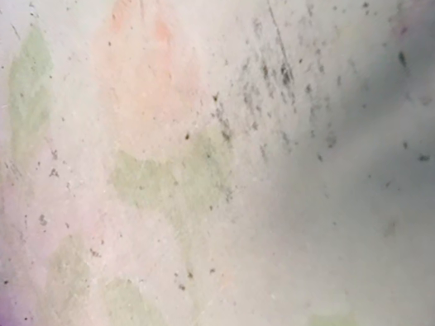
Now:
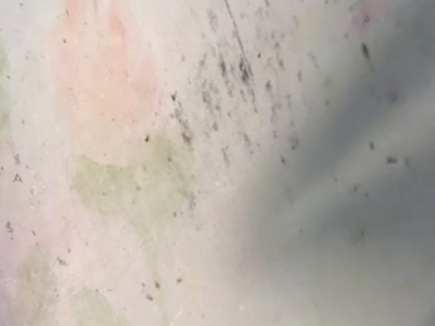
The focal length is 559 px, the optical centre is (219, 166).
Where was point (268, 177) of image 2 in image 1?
[304, 173]
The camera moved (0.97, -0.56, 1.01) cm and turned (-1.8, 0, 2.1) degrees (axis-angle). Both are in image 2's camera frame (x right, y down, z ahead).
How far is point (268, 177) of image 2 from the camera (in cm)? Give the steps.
Same point in image 1: (304, 173)
Lens distortion: small
Corrected for the turn = (304, 173) rotated by (1.8, 0, -2.1) degrees = (304, 152)
Parallax in x = 304 - 268 = 36 px
Pixels from centre = 304 - 219 = 85 px
Depth = (focal length * move right - pixels from centre * move ahead) / parallax = (559 * 0.97 - 85 * 1.01) / 36 = (542.23 - 85.85) / 36 = 456.38 / 36 = 12.7 cm
